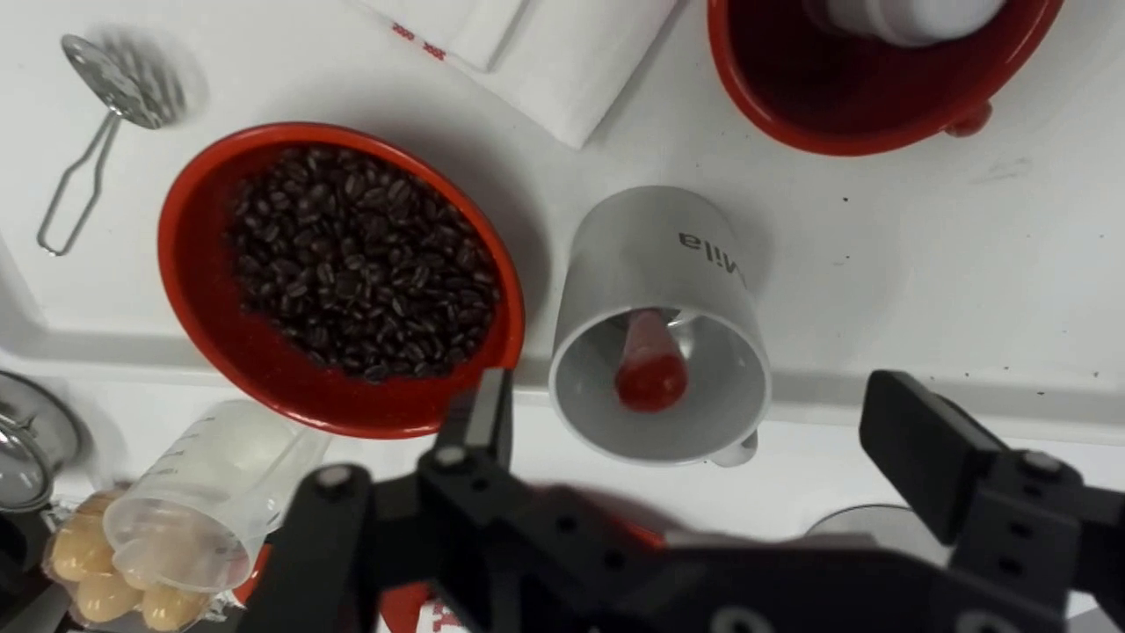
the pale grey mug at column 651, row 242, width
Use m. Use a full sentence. Measured across, the pale grey mug at column 651, row 242 comes to 0.075 m.
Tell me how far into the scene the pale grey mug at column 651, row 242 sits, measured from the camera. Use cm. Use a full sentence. The estimated depth of the pale grey mug at column 651, row 242 from the camera is 25.1 cm.
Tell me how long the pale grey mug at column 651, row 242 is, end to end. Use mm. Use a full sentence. A ruler laid along the pale grey mug at column 651, row 242 would read about 120 mm.
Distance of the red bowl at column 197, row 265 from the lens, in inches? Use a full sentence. The distance between the lens and the red bowl at column 197, row 265 is 11.7 in.
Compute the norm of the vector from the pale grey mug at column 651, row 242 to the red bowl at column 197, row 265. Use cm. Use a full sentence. The distance of the pale grey mug at column 651, row 242 from the red bowl at column 197, row 265 is about 20.8 cm.
